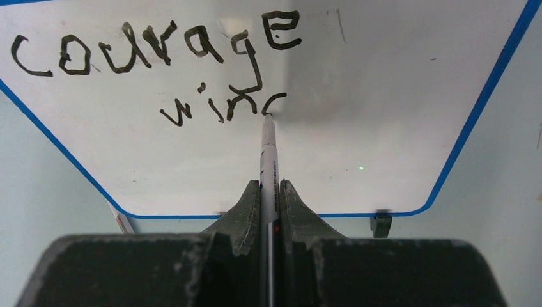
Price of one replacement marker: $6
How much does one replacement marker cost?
One replacement marker costs $6.
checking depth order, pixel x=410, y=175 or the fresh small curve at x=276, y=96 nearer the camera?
fresh small curve at x=276, y=96
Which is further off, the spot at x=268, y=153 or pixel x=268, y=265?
spot at x=268, y=153
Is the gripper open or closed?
The gripper is closed around a slim, light-coloured pen or marker.
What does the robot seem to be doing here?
It seems to be writing letters on a whiteboard.
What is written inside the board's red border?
The border is blue, not red; the top word inside it reads "courage".
